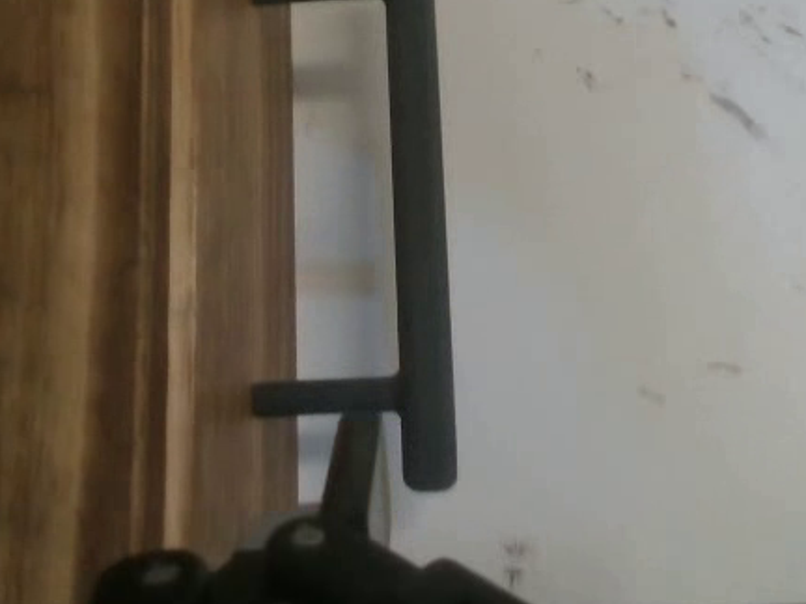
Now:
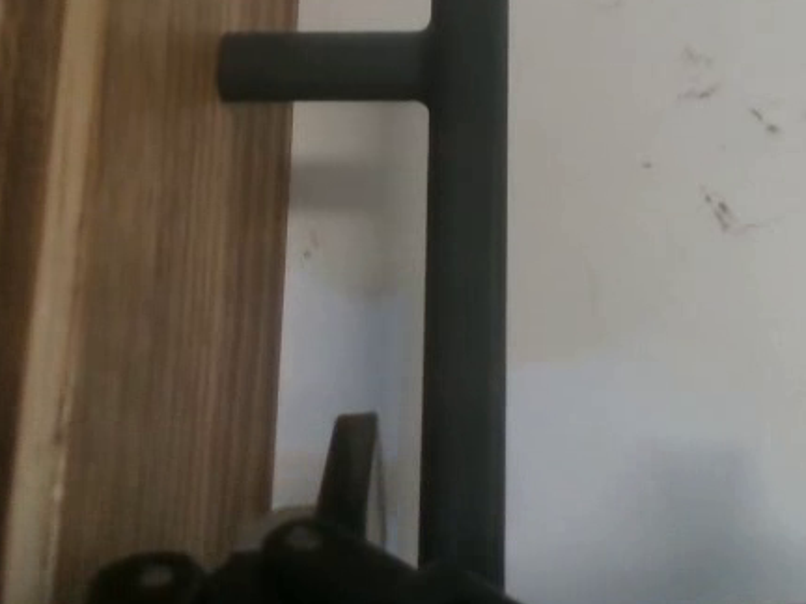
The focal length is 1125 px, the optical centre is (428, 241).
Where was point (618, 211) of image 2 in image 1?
[518, 83]
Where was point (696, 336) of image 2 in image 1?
[575, 161]
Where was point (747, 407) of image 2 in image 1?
[610, 203]
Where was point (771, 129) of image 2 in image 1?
[618, 21]
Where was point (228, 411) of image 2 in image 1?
[267, 209]
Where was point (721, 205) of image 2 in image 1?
[587, 73]
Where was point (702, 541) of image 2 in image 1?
[584, 291]
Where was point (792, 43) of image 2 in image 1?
out of view
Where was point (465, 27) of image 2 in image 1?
out of view
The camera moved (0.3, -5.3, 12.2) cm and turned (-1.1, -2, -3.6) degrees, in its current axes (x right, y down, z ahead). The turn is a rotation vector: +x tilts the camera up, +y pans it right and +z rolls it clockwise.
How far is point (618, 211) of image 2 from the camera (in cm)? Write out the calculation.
In image 1: (518, 83)
Lens distortion: small
With the camera's turn undone = (518, 83) rotated by (1.1, 2, 3.6) degrees = (568, 68)
Disparity in y = 68 - 211 = -143 px
Pixels from centre = 68 - 241 = -173 px
Depth = (focal length · move down - pixels from centre · move ahead) / disparity = (1125 · (-5.3) - (-173) · 12.2) / (-143) = (-5962.5 - (-2110.6)) / (-143) = -3851.9 / (-143) = 26.9 cm
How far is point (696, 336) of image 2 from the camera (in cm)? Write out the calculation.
In image 1: (575, 161)
Lens distortion: small
With the camera's turn undone = (575, 161) rotated by (1.1, 2, 3.6) degrees = (621, 149)
Disparity in y = 149 - 336 = -187 px
Pixels from centre = 149 - 241 = -92 px
Depth = (focal length · move down - pixels from centre · move ahead) / disparity = (1125 · (-5.3) - (-92) · 12.2) / (-187) = (-5962.5 - (-1122.4)) / (-187) = -4840.1 / (-187) = 25.9 cm
